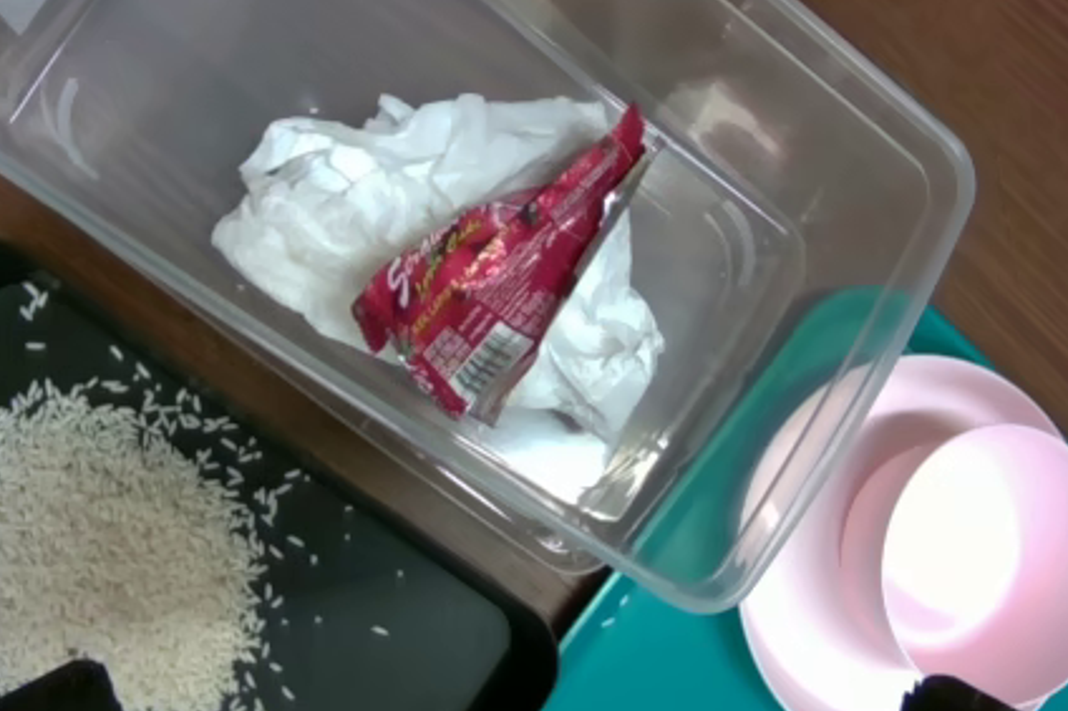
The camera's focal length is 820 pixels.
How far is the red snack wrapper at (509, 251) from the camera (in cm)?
30.6
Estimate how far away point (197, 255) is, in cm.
32.2
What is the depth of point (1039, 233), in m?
0.410
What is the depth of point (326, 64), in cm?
33.5
